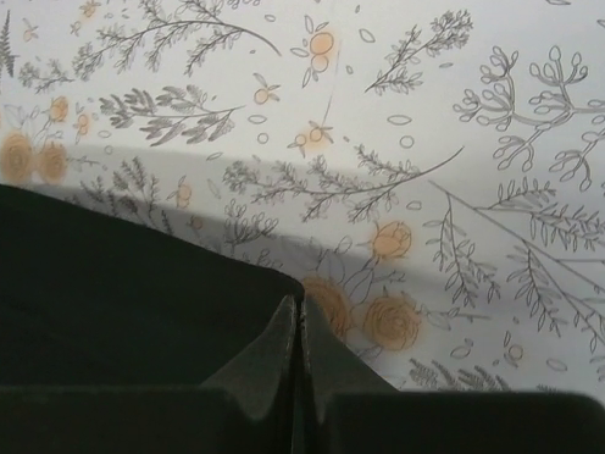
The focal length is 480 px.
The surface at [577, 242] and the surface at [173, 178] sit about 21.6 centimeters from each other.
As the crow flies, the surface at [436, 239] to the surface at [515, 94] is 7.1 centimeters.
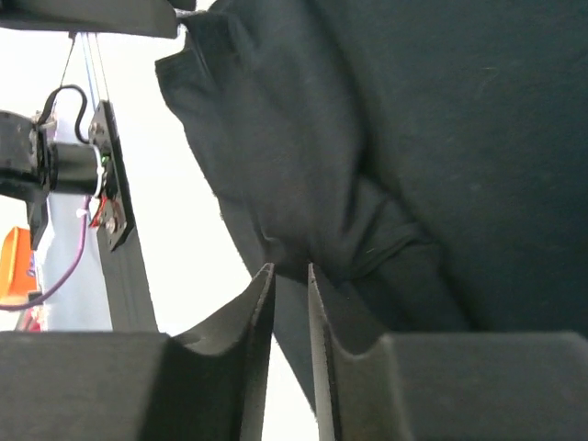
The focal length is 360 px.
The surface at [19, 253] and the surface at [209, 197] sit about 200.1 centimeters from each other.
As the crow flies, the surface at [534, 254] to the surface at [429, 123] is 6.9 centimeters.
